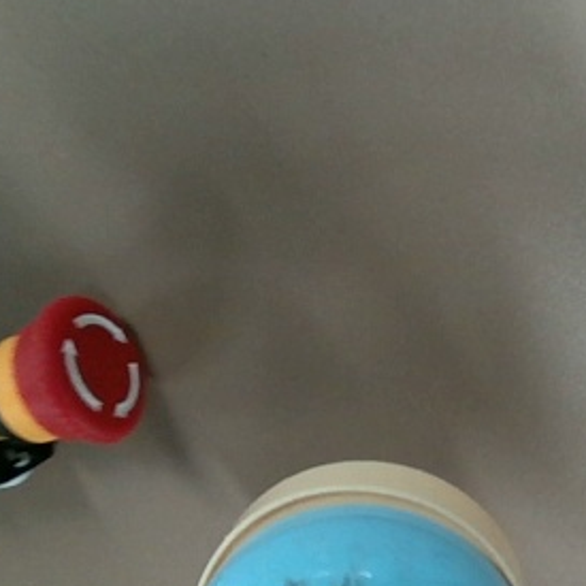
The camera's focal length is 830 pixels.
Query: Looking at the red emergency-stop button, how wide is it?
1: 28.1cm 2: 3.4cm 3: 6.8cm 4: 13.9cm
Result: 2
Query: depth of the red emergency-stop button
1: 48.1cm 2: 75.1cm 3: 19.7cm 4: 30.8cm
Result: 3
